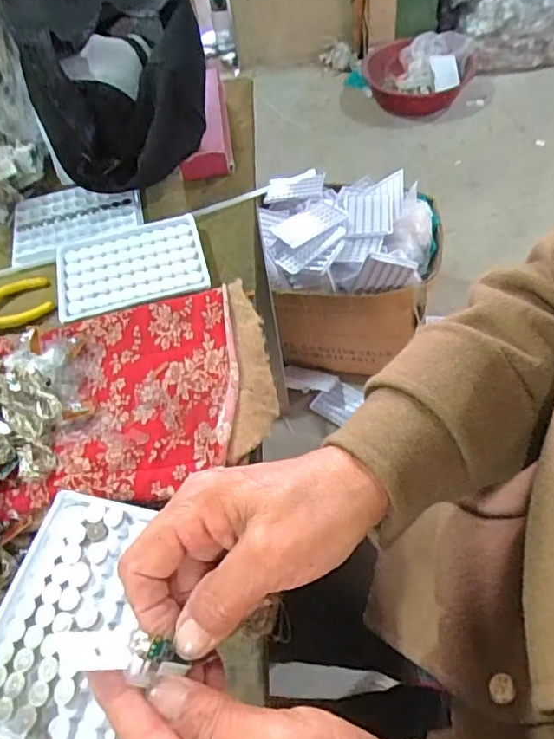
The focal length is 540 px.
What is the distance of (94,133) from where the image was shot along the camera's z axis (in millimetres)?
482

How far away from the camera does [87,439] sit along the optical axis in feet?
1.239

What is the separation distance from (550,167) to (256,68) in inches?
44.23

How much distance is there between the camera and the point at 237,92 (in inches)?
24.21

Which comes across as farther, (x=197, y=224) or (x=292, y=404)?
(x=292, y=404)

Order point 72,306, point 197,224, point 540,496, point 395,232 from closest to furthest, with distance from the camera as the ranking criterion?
point 540,496 < point 72,306 < point 197,224 < point 395,232

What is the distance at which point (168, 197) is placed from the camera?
1.771ft

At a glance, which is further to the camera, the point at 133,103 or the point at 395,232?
the point at 395,232

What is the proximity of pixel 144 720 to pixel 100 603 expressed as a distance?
0.379 feet

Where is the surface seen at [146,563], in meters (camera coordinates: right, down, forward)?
(-0.056, 0.083, 0.232)

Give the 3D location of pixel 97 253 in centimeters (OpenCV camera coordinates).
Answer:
(-16.3, -10.6, 48.6)

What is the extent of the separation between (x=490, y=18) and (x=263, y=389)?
1.771m

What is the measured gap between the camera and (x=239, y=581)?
221mm

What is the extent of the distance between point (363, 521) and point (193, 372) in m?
0.200

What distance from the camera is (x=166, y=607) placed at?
235mm

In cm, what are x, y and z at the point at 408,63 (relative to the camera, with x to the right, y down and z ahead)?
(43.5, -101.1, 175.4)

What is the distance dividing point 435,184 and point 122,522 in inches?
58.04

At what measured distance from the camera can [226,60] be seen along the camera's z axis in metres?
2.145

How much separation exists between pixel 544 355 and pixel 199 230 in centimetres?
33.0

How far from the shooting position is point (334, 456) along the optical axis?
256 mm

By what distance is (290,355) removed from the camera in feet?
3.875

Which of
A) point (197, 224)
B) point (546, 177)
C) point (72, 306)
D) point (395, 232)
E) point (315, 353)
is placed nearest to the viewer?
point (72, 306)

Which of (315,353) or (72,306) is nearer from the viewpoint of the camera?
(72,306)
